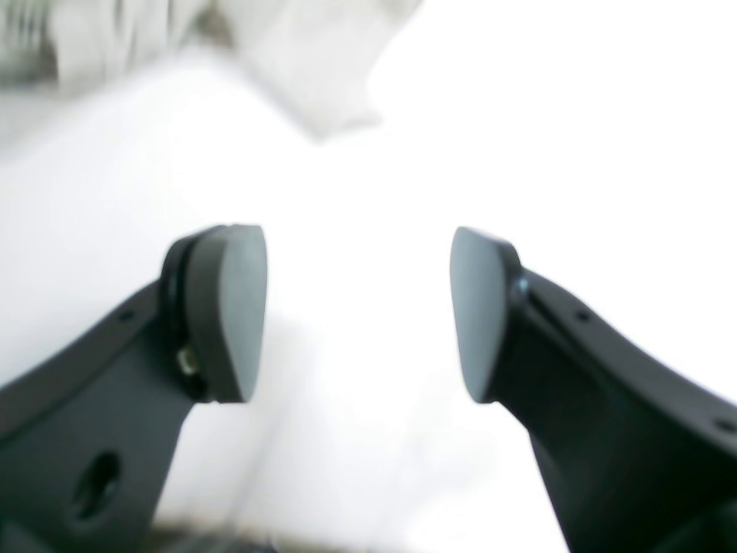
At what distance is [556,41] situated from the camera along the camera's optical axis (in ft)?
0.765

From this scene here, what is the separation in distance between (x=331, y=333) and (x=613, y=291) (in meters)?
0.126

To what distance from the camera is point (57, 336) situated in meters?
0.169

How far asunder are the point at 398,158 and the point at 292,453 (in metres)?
0.139

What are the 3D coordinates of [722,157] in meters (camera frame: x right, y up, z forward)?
(0.178, 0.060, 0.216)

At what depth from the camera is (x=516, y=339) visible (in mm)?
82

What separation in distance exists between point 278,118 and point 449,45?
0.102m

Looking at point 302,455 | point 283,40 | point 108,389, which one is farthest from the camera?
point 283,40

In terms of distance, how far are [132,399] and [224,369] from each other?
0.060 feet

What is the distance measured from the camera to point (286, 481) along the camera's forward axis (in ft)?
0.517

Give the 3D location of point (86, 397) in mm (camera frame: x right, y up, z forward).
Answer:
(-41, -18, 60)

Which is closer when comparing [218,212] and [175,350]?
[175,350]

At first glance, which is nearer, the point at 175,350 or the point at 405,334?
the point at 175,350

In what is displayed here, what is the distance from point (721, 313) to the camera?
0.190 metres

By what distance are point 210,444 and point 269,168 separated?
12.3cm

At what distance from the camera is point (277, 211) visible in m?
0.192

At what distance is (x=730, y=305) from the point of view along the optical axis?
191mm

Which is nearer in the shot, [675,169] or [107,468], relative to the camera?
[107,468]

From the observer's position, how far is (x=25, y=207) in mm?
183

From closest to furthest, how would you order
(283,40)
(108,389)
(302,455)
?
1. (108,389)
2. (302,455)
3. (283,40)

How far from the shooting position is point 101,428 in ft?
0.206

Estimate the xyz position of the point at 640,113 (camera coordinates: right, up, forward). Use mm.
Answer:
(141, 84, 221)

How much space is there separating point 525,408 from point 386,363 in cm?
9.4
